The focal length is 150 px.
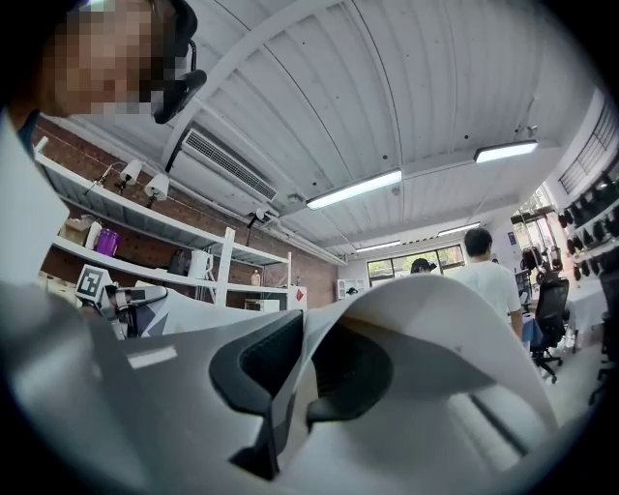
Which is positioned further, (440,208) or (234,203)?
(440,208)

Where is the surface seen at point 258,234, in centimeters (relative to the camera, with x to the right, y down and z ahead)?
(-91.7, -16.8, 264.8)

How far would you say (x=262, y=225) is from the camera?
246.4 centimetres

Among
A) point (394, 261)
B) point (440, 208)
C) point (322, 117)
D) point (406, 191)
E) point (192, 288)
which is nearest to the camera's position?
point (322, 117)

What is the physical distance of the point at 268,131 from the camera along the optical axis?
1.313m

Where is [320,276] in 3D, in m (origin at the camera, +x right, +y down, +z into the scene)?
(0.385, 0.995, 4.391)

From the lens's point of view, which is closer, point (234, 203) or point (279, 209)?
point (234, 203)

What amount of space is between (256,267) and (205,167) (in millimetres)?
1687

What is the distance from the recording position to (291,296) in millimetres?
2042

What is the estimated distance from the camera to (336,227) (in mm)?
3348

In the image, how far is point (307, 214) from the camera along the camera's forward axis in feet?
9.560

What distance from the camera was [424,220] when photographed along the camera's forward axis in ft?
9.642

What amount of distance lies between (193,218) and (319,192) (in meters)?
1.877

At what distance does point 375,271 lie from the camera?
5.143m

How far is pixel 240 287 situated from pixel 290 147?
5.387 ft

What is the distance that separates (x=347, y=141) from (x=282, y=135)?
0.724 metres

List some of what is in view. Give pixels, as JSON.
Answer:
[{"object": "cloth", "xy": [436, 310]}]

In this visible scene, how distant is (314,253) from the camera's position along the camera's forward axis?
408.6cm
